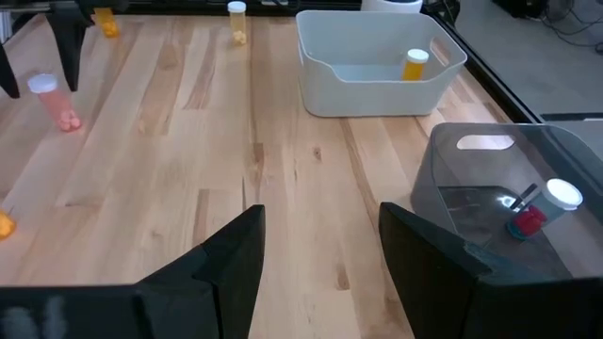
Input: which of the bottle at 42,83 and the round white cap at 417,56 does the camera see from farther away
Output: the round white cap
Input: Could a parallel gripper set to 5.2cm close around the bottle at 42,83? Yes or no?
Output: yes
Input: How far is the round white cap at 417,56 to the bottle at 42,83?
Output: 419mm
